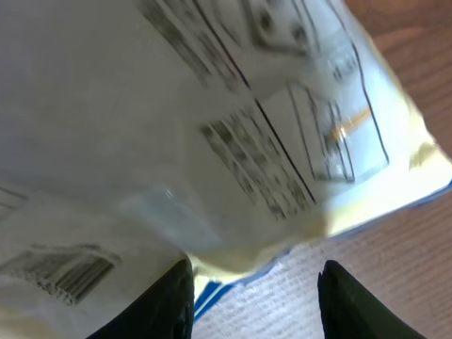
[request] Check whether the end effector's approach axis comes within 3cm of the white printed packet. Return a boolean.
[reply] False
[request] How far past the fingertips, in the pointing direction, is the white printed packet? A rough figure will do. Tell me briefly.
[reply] Roughly 3cm.
